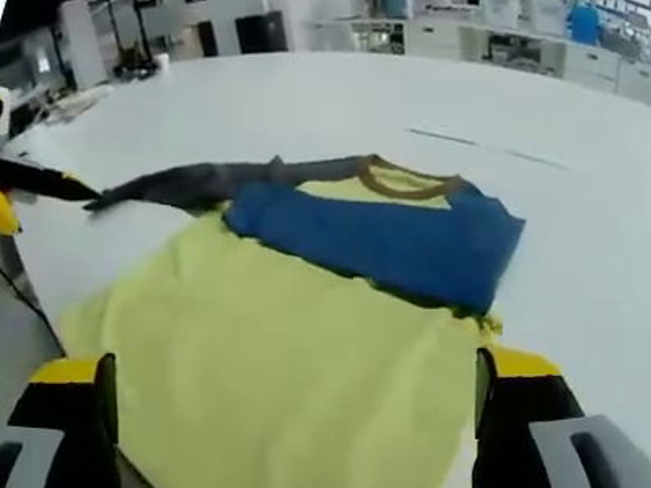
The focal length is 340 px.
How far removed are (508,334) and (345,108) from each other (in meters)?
0.547

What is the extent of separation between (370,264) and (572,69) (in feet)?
7.364

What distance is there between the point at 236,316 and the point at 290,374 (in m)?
0.077

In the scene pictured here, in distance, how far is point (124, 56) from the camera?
5.673m

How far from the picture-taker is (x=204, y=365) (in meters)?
0.254

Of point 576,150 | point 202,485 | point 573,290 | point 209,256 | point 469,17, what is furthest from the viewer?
point 469,17

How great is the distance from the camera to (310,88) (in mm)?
787

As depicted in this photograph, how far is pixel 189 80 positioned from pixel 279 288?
1.116m

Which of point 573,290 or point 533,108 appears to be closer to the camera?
point 573,290

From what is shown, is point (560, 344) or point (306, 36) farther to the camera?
point (306, 36)

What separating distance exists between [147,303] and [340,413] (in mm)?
214

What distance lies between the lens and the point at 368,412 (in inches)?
8.51

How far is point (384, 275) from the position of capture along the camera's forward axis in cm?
30.4

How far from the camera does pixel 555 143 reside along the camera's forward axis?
472 mm

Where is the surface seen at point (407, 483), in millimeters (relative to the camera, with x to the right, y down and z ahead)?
(54, 152, 174)

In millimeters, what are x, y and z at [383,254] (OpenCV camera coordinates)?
(55, 11, 326)

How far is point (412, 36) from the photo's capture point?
203.6 centimetres

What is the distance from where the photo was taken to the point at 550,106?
23.52 inches

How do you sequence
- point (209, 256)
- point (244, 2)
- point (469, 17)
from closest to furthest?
point (209, 256)
point (469, 17)
point (244, 2)

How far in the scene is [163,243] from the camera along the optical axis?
0.382 meters

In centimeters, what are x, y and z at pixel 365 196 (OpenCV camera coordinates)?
(4.8, -5.7, 41.0)

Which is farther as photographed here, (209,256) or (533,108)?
(533,108)
